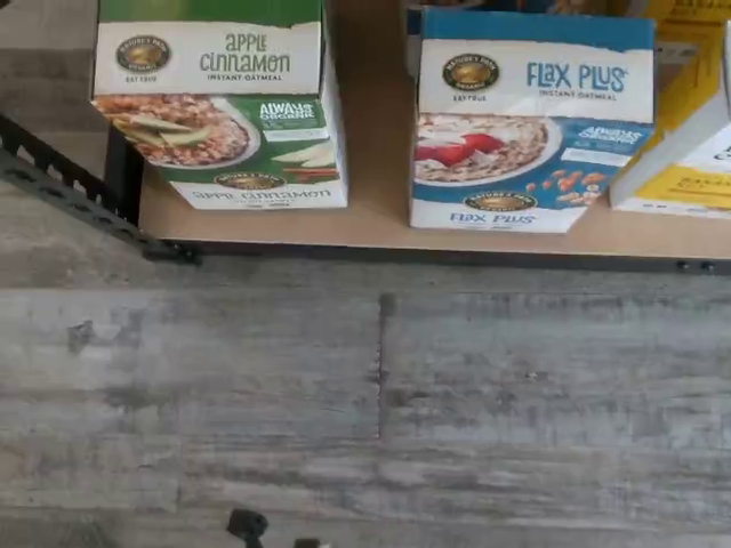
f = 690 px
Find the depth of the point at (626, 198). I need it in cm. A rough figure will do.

Around 52 centimeters.

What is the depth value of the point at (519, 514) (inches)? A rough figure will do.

About 24 inches.

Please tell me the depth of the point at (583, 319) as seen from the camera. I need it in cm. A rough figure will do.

I'd estimate 62 centimeters.

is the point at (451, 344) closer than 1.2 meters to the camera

yes

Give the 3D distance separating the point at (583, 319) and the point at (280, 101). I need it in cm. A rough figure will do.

The distance is about 37 centimeters.

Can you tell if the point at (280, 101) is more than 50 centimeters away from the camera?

no

